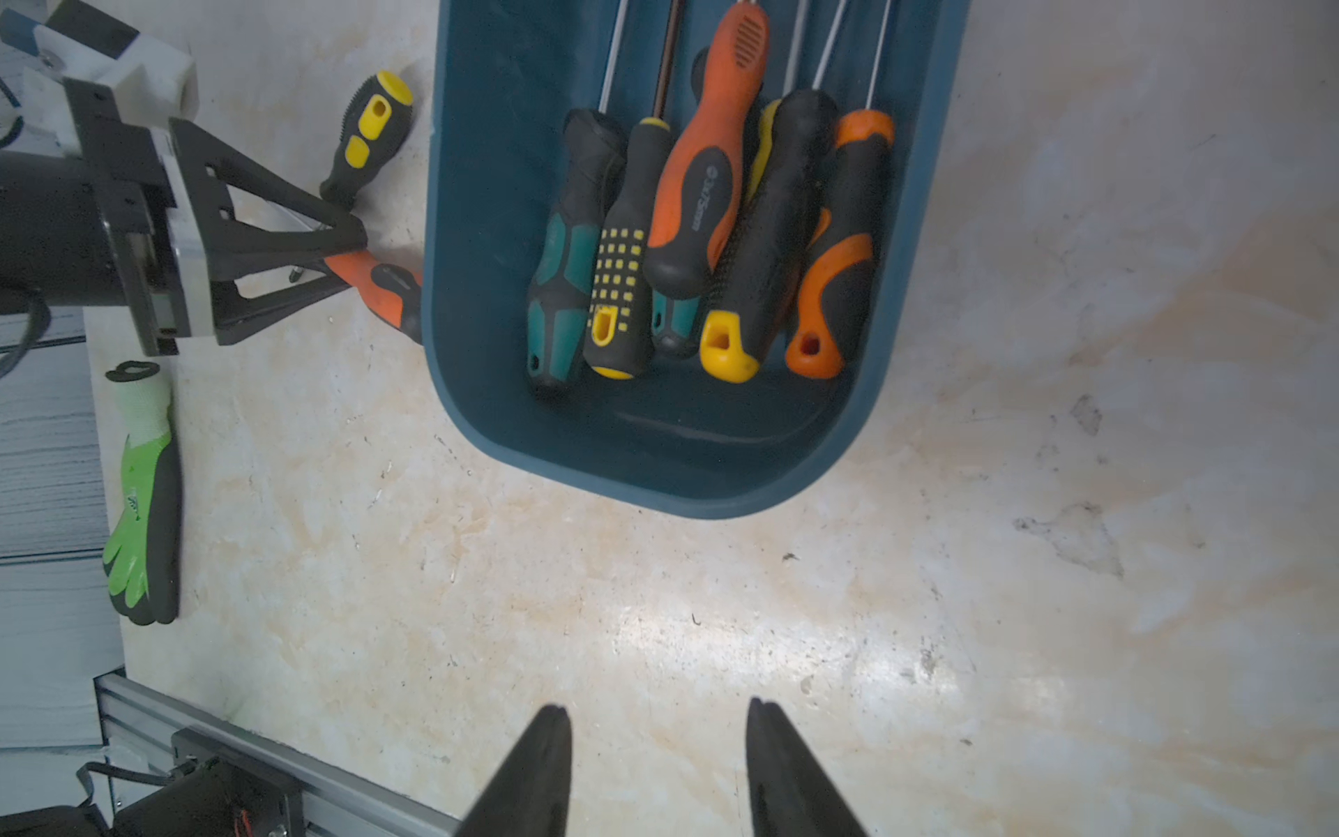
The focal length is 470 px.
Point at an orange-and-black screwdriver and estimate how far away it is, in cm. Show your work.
Location: (839, 259)
Edge pixels: (825, 183), (885, 196)
Size in the image = sqrt((885 - 825)^2 + (196 - 183)^2) = 61 px
Actual size: about 2.0 cm
Depth = focal length * actual size / size in the image = 470 * 2.0 / 61 = 15.4 cm
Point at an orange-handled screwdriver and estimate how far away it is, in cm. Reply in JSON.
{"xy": [699, 190], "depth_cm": 14.2}
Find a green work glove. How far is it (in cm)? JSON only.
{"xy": [137, 556], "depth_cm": 42.9}
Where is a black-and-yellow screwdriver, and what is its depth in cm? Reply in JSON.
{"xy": [760, 271], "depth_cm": 14.7}
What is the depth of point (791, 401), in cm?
18.0
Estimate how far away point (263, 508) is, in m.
0.365
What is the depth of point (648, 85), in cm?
19.7
